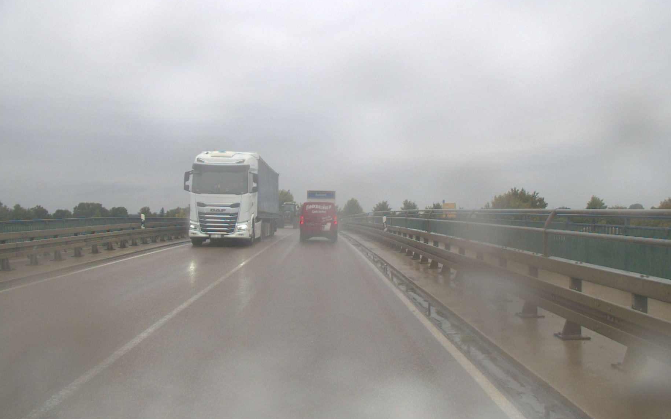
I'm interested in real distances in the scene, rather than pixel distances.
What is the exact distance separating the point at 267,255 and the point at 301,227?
28.7 ft

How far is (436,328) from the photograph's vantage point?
7469 mm

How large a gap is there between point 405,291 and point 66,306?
5.68m

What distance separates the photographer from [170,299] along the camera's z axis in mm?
9522

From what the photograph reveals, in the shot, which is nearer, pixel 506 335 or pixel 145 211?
pixel 506 335

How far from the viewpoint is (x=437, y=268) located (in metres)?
14.1

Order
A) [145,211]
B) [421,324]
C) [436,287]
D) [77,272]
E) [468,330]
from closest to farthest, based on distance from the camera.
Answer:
[468,330], [421,324], [436,287], [77,272], [145,211]

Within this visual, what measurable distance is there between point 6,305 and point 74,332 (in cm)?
268

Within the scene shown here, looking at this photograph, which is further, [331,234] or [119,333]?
[331,234]

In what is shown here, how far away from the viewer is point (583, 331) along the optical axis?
6.56 meters

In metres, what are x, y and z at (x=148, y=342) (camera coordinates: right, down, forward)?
(-2.06, 1.40, 6.56)

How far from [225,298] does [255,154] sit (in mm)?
17384

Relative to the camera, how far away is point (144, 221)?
910 inches

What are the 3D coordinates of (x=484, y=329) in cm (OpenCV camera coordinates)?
(180, 138, 713)

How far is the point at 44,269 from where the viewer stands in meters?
13.6

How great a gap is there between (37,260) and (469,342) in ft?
39.2

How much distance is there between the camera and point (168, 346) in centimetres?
654

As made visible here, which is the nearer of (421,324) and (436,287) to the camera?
(421,324)

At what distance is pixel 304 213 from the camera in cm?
2778

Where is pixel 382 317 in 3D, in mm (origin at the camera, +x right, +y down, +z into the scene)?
(656, 1436, 8202)

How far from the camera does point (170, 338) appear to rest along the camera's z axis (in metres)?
6.81

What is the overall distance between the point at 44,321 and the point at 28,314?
0.77 m

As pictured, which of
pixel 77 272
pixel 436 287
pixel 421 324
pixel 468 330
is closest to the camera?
pixel 468 330
